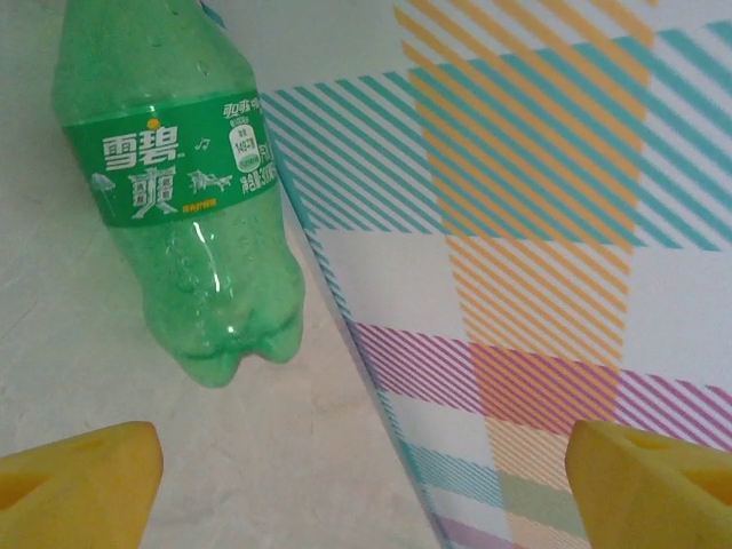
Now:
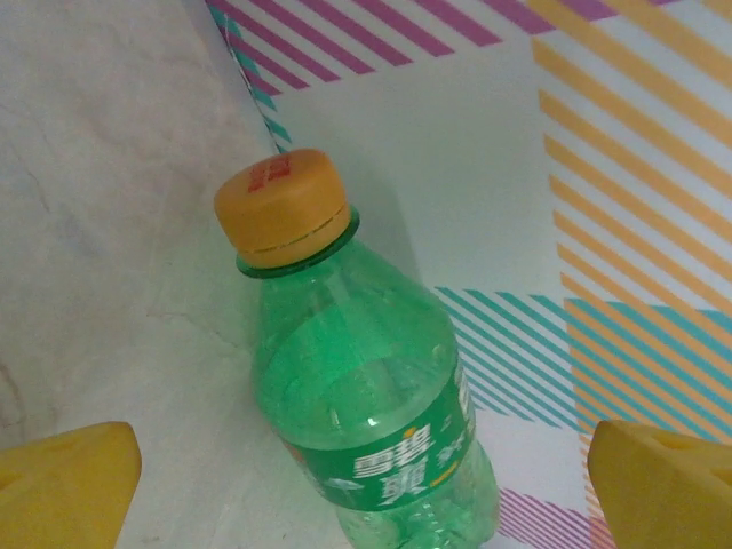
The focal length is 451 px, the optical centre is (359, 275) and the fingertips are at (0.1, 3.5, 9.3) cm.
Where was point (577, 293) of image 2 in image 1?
[417, 62]
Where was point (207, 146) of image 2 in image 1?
out of view
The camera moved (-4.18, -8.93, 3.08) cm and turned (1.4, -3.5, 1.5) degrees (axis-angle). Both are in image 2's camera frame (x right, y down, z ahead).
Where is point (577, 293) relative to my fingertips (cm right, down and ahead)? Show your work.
Match in image 1: (417, 62)
Lens distortion: small
Without the rotation = (417, 62) rotated by (-1.4, 3.5, -1.5) degrees = (439, 72)
Parallax in y = 72 - 293 = -221 px
Pixels from centre = 72 - 275 = -203 px
Depth = (focal length × move down - pixels from centre × move ahead) / parallax = (451 × (-8.93) - (-203) × 3.08) / (-221) = (-4027.43 - (-625.24)) / (-221) = -3402.19 / (-221) = 15.4 cm
Right of the camera = (x - centre x) × depth / focal length = (577 - 359) × 15.4 / 451 = 7.4 cm
Down from the camera = (y - centre y) × depth / focal length = (293 - 275) × 15.4 / 451 = 0.6 cm
Offset = (right, down, depth) - fingertips = (7.4, 0.6, 15.4) - (0.1, 3.5, 9.3) = (7.3, -2.9, 6.1) cm
Would closing now pinch that exact spot? no
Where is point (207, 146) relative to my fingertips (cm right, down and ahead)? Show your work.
Match in image 1: out of view, so can't triangulate
Depth by eye ≈ 12.5 cm
Right of the camera = (x - centre x) × depth / focal length = (207 - 359) × 12.5 / 451 = -4.2 cm
Down from the camera = (y - centre y) × depth / focal length = (146 - 275) × 12.5 / 451 = -3.6 cm
Offset = (right, down, depth) - fingertips = (-4.2, -3.6, 12.5) - (0.1, 3.5, 9.3) = (-4.3, -7.1, 3.2) cm
Would closing now pinch that exact spot? no
